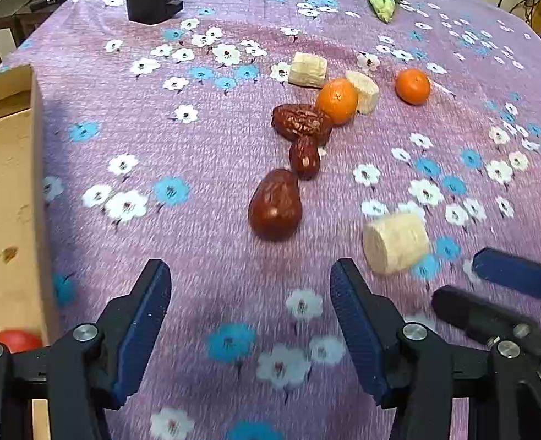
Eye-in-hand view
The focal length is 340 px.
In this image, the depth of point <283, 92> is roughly 27.5cm.
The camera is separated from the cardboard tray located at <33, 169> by 15.4cm.
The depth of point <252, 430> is 14.3cm.
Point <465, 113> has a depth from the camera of 27.1cm.
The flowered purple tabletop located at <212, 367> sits 15.9cm from the camera.
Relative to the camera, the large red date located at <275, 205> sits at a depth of 18.3cm.
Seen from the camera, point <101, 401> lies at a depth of 6.5cm.
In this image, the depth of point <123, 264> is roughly 18.0cm.
